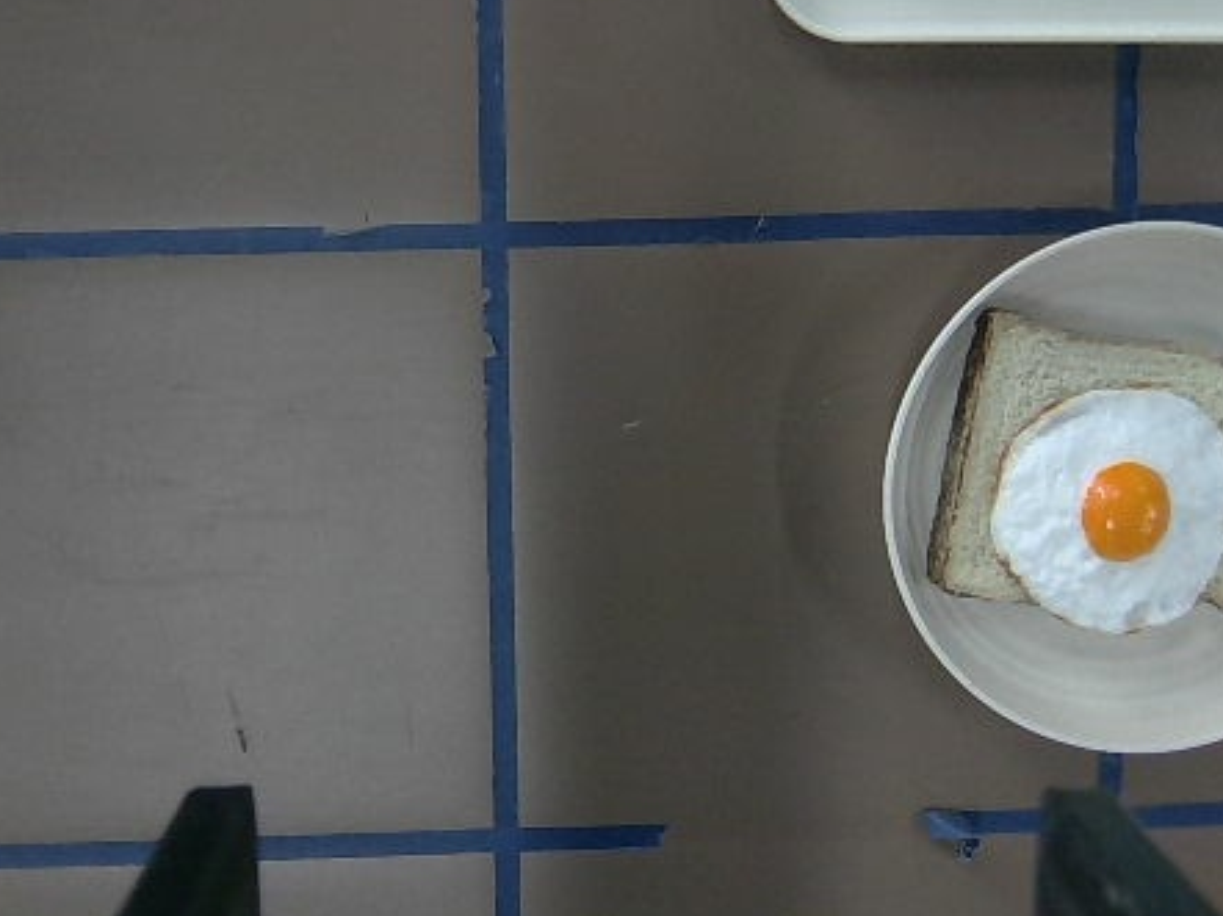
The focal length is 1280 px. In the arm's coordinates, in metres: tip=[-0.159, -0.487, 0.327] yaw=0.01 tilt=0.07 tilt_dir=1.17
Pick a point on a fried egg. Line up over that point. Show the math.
Fried egg: at (1119, 485)
Where the gripper would land: (555, 464)
Offset right in the image ~ 0.203 m
Offset up in the image ~ -0.009 m
Image right, in the arm's axes = (cos(yaw), sin(yaw)) = (cos(0.01), sin(0.01)) = (1.000, 0.010)
Image up, in the arm's axes = (-sin(yaw), cos(yaw)) = (-0.010, 1.000)
Move = offset right * image right + offset up * image up = 0.203 * (1.000, 0.010) + (-0.009) * (-0.010, 1.000) = (0.203, -0.007) m
Goal = tip + move = (-0.159, -0.487) + (0.203, -0.007) = (0.044, -0.494) m
Length of the move = sqrt(0.203**2 + (-0.007)**2) = 0.203 m
Already lined up (within 0.02 m)? 0.203 >= 0.02, so no
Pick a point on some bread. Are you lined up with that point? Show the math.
Bread: at (1025, 366)
Where the gripper would land: (555, 464)
Offset right in the image ~ 0.172 m
Offset up in the image ~ 0.035 m
Image right, in the arm's axes = (cos(yaw), sin(yaw)) = (cos(0.01), sin(0.01)) = (1.000, 0.010)
Image up, in the arm's axes = (-sin(yaw), cos(yaw)) = (-0.010, 1.000)
Move = offset right * image right + offset up * image up = 0.172 * (1.000, 0.010) + 0.035 * (-0.010, 1.000) = (0.172, 0.037) m
Goal = tip + move = (-0.159, -0.487) + (0.172, 0.037) = (0.013, -0.450) m
Length of the move = sqrt(0.172**2 + 0.037**2) = 0.176 m
Lined up (within 0.02 m)? 0.176 >= 0.02, so no
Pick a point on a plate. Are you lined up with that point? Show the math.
Plate: at (1199, 679)
Where the gripper would land: (555, 464)
Offset right in the image ~ 0.245 m
Offset up in the image ~ -0.088 m
Image right, in the arm's axes = (cos(yaw), sin(yaw)) = (cos(0.01), sin(0.01)) = (1.000, 0.010)
Image up, in the arm's axes = (-sin(yaw), cos(yaw)) = (-0.010, 1.000)
Move = offset right * image right + offset up * image up = 0.245 * (1.000, 0.010) + (-0.088) * (-0.010, 1.000) = (0.246, -0.086) m
Goal = tip + move = (-0.159, -0.487) + (0.246, -0.086) = (0.087, -0.573) m
Length of the move = sqrt(0.246**2 + (-0.086)**2) = 0.261 m
Lined up (within 0.02 m)? 0.261 >= 0.02, so no
